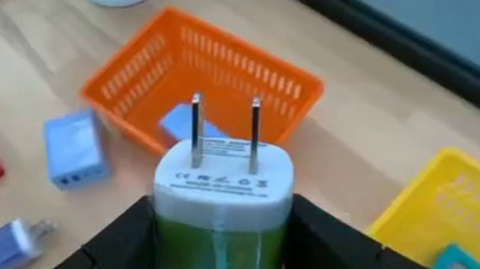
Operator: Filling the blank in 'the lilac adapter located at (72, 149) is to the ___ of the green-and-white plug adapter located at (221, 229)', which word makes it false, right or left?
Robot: Right
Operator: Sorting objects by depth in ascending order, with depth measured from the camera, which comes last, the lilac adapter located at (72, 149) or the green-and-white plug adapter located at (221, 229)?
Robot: The lilac adapter
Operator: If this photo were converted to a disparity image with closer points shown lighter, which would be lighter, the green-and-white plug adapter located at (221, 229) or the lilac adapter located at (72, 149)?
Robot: The green-and-white plug adapter
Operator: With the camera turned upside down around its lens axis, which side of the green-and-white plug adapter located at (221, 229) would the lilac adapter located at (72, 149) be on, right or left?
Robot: Right
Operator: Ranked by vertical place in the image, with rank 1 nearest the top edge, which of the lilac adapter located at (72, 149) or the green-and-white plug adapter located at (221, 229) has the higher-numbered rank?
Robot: The green-and-white plug adapter
